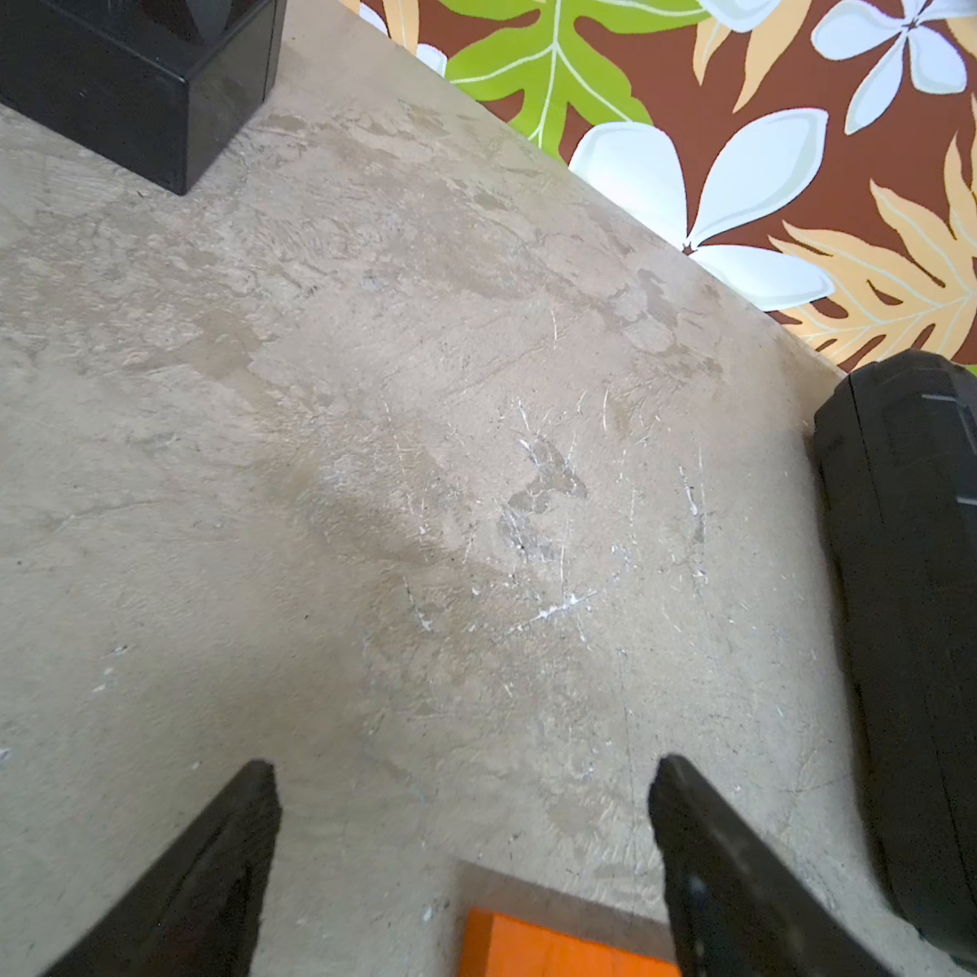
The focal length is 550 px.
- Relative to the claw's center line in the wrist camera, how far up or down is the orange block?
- Down by 2.8 inches.
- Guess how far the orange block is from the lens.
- 5.4 inches.
